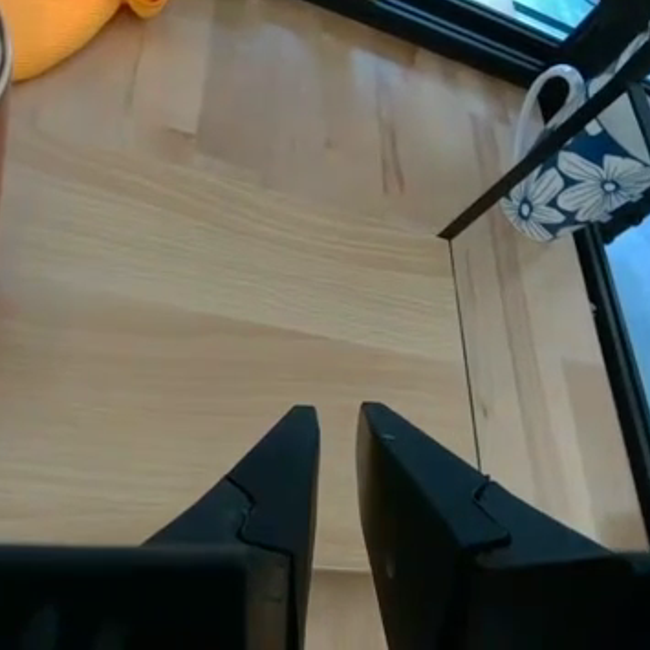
Q1. Of right or left, which half of the picture contains the blue-and-white flowered ceramic mug?
Options: left | right
A1. right

Q2. Were the blue-and-white flowered ceramic mug exchanged with an item placed at the very middle of the picture, in which direction, left or right, would the blue-and-white flowered ceramic mug be carried?
Options: right | left
A2. left

